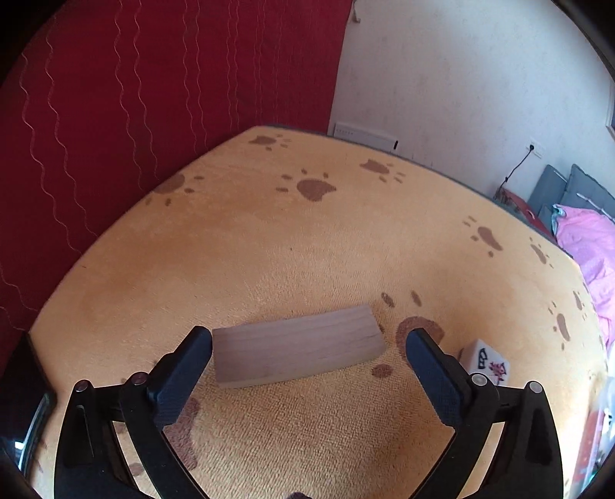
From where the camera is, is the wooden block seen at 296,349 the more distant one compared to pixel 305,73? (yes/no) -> No.
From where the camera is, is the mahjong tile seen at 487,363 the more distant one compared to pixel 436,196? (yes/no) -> No.
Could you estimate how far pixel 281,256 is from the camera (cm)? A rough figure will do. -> Depth: 17 centimetres.
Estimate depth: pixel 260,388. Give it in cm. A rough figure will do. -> About 11 centimetres from the camera.
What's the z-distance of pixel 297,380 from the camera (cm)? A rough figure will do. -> Looks like 11 centimetres.
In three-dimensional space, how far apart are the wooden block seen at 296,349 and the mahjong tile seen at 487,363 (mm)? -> I'd say 119 millimetres.
